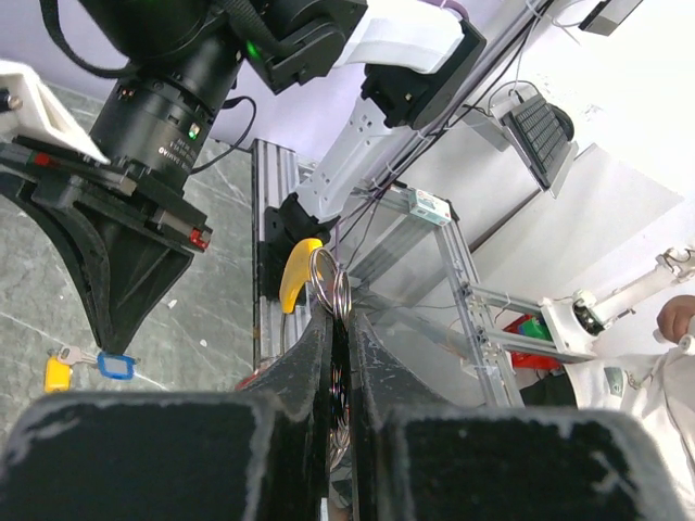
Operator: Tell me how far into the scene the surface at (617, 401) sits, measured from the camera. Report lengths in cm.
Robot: 91.7 cm.
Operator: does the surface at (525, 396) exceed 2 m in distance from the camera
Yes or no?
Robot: No.
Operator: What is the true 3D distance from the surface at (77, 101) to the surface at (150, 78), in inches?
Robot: 24.1 in.
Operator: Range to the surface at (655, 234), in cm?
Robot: 180.7 cm.
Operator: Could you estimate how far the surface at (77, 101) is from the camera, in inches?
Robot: 27.8 in.
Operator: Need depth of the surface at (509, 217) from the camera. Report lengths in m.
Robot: 1.512 m.
